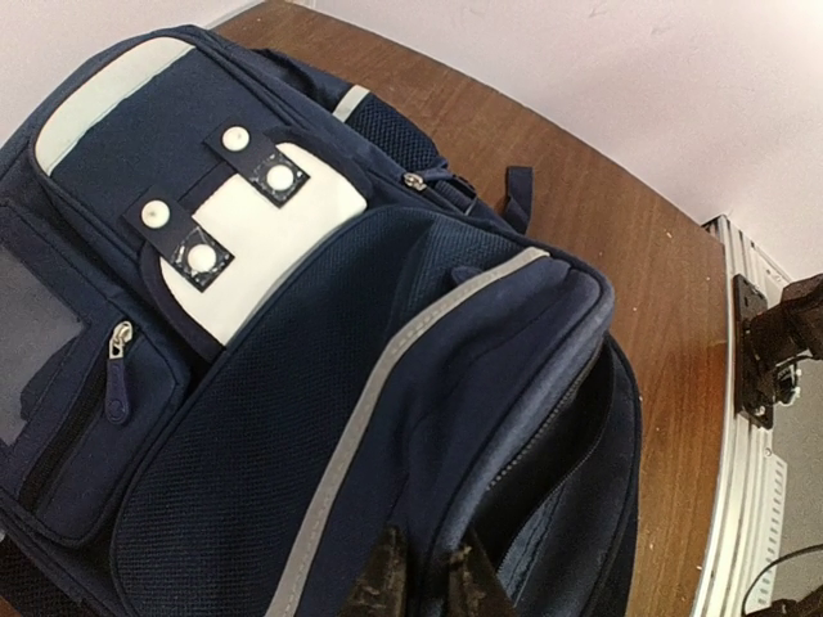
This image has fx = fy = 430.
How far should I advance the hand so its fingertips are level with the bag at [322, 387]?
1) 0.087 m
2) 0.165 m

1

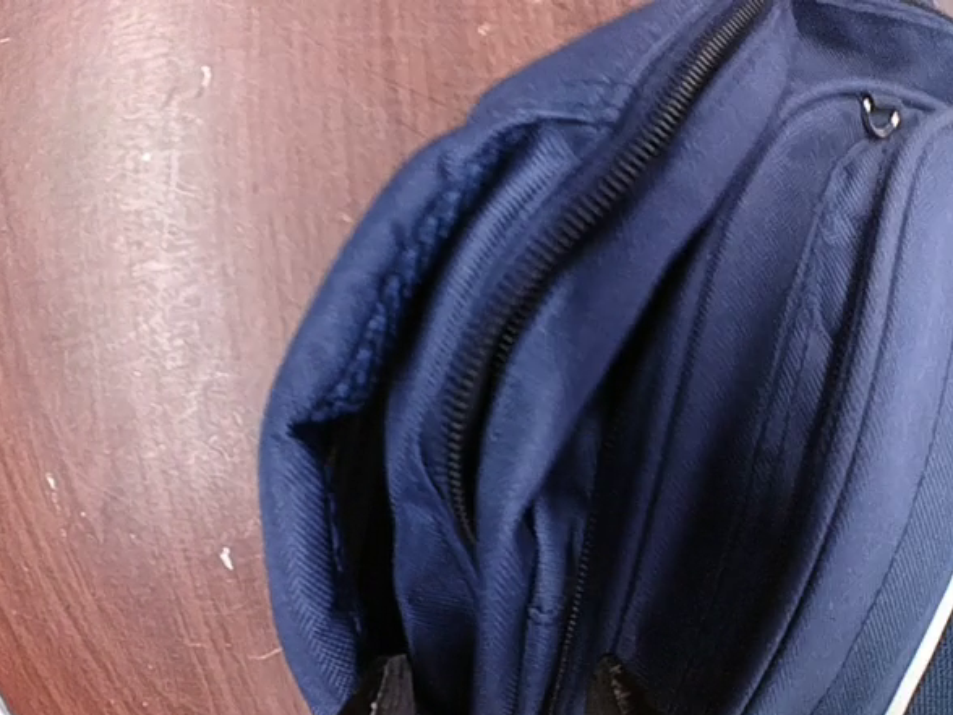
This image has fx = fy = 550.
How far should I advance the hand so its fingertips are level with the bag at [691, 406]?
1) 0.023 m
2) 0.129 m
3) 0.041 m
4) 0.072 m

1

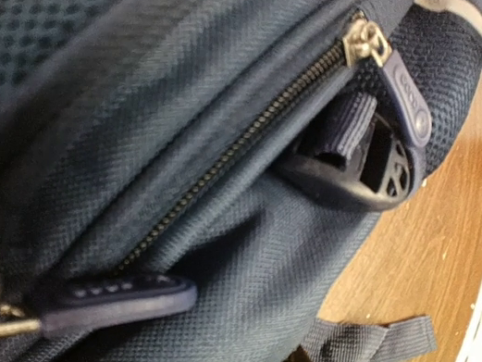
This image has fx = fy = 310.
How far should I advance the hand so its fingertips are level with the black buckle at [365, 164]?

0.006 m

